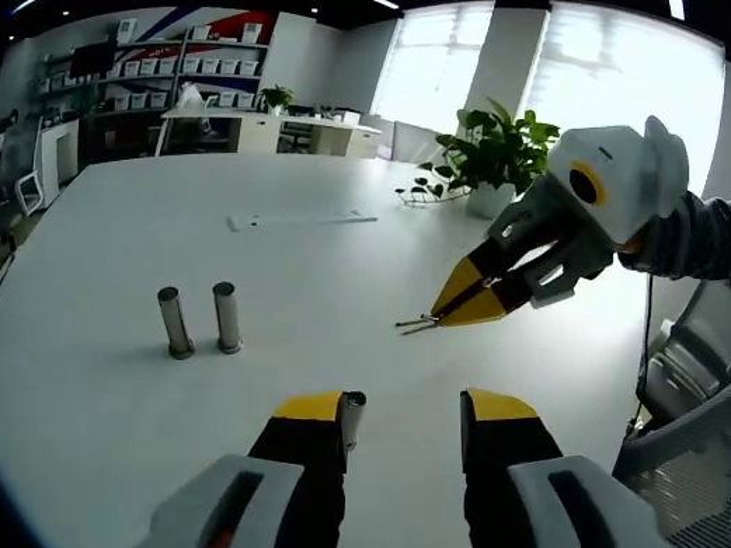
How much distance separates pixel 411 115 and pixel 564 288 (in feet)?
12.722

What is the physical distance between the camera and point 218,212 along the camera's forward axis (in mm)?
487

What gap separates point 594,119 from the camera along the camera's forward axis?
1630 mm

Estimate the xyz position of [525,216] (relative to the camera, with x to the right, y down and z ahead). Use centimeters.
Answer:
(11.1, -4.0, 18.4)

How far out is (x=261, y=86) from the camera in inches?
164.00

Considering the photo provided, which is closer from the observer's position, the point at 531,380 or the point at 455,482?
the point at 455,482

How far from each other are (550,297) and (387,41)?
194.45 inches

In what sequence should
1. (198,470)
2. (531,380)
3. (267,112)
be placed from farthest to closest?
(267,112) → (531,380) → (198,470)

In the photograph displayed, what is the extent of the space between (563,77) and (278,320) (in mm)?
2888

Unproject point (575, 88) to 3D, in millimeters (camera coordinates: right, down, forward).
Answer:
(1742, -1579, 1674)

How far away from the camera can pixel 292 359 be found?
262 mm

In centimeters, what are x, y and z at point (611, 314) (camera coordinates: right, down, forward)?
(51.9, 9.5, 47.1)

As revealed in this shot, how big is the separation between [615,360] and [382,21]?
5.403m

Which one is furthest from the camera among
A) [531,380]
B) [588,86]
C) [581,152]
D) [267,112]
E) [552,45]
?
[267,112]

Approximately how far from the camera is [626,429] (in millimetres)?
207

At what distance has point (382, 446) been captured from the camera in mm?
203

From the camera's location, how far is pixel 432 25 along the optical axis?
286.6 centimetres

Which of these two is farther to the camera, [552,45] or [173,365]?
[552,45]

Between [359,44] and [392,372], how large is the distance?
559.4 cm

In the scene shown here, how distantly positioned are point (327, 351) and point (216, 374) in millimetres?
110

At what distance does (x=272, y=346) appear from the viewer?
0.269 meters

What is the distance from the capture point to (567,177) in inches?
5.37
